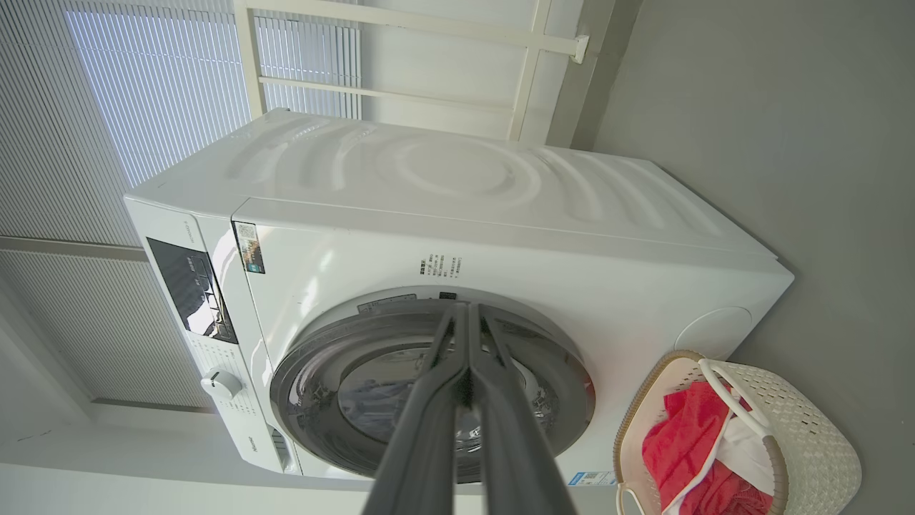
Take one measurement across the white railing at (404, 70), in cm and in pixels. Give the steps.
Physical span ≈ 88.1 cm
Endpoints: (243, 70), (534, 70)
Span in pixels = 534 - 243 = 291 px
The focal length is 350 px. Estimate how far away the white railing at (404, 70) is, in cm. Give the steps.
Depth = focal length * physical span / span in pixels = 350 * 88.1 / 291 = 106.0 cm
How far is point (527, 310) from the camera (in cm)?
44.0
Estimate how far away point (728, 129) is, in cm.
58.1
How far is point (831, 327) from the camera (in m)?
0.395
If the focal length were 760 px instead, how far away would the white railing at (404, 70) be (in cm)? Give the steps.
Depth = focal length * physical span / span in pixels = 760 * 88.1 / 291 = 230.1 cm
